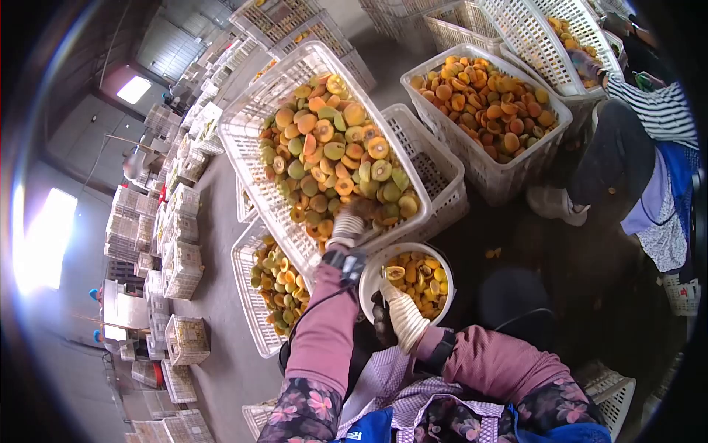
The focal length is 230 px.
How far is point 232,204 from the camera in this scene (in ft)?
4.840

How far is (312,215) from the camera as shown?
63.6 centimetres

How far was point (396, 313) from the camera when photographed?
34.0 cm

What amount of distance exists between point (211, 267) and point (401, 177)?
1.713 meters

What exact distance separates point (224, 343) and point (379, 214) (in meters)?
1.471

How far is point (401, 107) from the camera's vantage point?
2.152 feet

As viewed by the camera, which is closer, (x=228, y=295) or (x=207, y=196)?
(x=228, y=295)

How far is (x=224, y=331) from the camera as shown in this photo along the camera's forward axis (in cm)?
122.2

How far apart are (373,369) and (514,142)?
2.192ft

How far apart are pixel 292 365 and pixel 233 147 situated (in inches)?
20.84

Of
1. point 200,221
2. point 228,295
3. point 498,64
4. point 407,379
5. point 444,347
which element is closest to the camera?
point 444,347

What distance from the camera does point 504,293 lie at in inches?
12.49

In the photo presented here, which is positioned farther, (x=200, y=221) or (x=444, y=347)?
(x=200, y=221)

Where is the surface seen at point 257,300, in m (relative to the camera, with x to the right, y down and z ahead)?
(-0.444, 0.308, 0.836)

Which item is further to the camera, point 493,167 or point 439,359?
point 493,167

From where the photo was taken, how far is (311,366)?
0.936ft

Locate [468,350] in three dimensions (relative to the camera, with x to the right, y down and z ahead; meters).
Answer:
(0.154, 0.183, 0.272)

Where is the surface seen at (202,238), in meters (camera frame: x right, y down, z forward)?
(-1.525, 0.105, 1.747)

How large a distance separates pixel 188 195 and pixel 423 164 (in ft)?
7.594

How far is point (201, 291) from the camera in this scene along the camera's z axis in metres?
1.555

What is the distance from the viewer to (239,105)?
466mm

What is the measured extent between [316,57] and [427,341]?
0.671 meters

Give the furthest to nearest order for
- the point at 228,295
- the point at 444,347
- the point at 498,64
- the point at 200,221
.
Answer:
the point at 200,221 → the point at 228,295 → the point at 498,64 → the point at 444,347
